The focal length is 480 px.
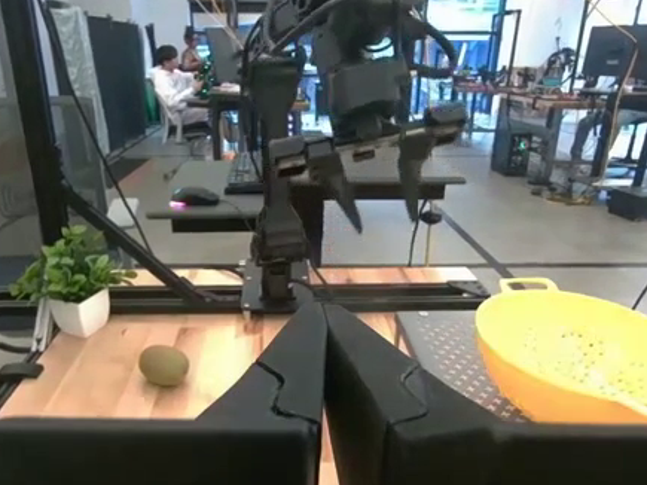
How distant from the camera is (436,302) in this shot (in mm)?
884

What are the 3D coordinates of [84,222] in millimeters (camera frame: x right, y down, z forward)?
(-396, -33, 769)

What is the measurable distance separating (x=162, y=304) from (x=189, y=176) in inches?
27.05

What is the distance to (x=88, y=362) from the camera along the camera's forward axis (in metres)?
0.69

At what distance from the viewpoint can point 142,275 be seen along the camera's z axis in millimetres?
910

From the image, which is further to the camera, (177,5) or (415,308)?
(177,5)

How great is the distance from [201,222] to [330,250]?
2.27 meters

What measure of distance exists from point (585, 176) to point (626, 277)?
1833 mm

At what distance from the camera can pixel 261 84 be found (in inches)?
28.19

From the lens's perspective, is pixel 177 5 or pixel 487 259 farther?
pixel 177 5

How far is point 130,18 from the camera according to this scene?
573.1 centimetres

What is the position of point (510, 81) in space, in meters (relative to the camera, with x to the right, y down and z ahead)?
(2.011, -1.744, 5.386)

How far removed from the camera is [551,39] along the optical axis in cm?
537.5

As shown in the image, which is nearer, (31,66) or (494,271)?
(31,66)

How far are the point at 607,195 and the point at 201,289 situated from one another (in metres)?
4.53

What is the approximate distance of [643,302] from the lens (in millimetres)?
2853

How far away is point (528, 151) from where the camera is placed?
17.301 ft

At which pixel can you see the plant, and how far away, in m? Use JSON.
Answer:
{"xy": [76, 280], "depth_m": 0.700}
